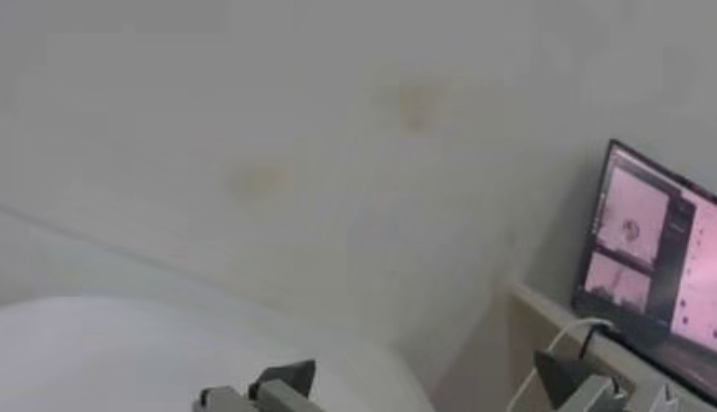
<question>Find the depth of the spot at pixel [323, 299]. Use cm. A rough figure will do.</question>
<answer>About 74 cm.</answer>
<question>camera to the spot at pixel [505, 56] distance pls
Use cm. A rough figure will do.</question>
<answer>About 75 cm.</answer>
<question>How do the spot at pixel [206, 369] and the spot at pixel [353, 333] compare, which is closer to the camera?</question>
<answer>The spot at pixel [206, 369].</answer>
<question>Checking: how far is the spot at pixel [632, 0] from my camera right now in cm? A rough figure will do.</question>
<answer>About 77 cm.</answer>
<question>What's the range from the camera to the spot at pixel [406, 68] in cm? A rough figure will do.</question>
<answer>About 73 cm.</answer>
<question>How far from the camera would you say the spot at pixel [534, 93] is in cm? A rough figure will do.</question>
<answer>About 77 cm.</answer>
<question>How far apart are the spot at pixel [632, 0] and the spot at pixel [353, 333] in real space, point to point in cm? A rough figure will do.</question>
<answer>About 62 cm.</answer>
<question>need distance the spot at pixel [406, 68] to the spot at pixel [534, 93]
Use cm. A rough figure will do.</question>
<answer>About 19 cm.</answer>
